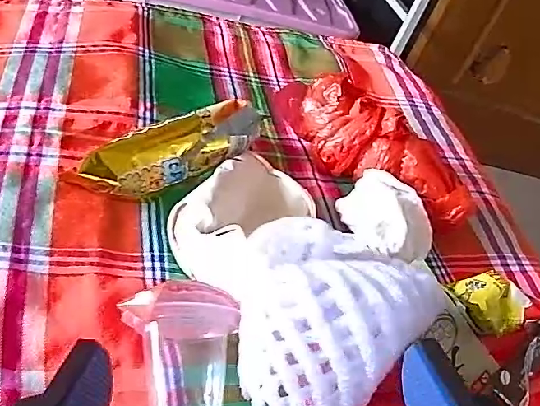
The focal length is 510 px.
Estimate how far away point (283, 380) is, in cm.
15.3
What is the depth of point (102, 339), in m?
0.185
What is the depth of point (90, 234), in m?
0.217
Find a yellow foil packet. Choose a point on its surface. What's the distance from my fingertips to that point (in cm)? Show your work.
Where the fingertips would meet: at (259, 344), depth ≈ 13.1 cm
Yellow foil packet: at (163, 155), depth ≈ 23.8 cm
Forward = object depth − fingertip depth = 23.8 − 13.1 = 10.7 cm
Right of the fingertips ≈ -4.6 cm
Down from the fingertips ≈ -6.2 cm
Straight-line distance = √(forward² + right² + down²) = √(10.7² + (-4.6)² + (-6.2)²) = 13.2 cm
